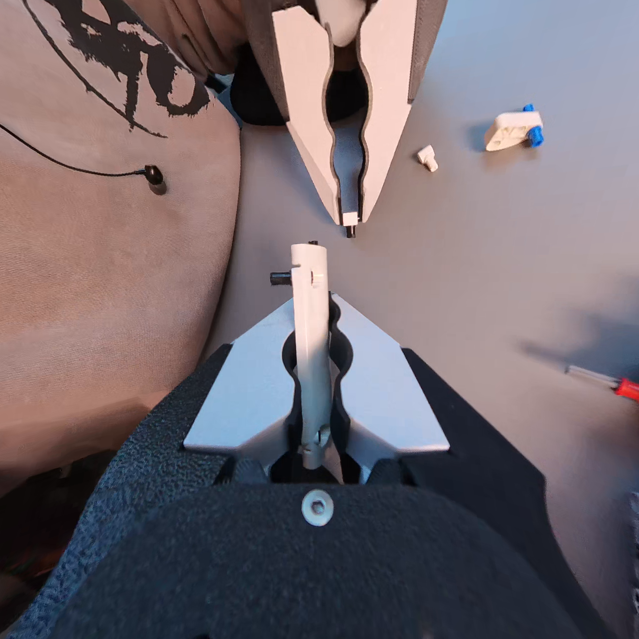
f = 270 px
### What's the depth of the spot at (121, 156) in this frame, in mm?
200

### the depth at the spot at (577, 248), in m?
0.128

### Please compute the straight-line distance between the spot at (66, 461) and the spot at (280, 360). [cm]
24.4

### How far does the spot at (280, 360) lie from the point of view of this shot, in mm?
89

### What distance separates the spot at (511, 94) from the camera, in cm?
15.4

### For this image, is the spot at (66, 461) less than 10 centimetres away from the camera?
No.

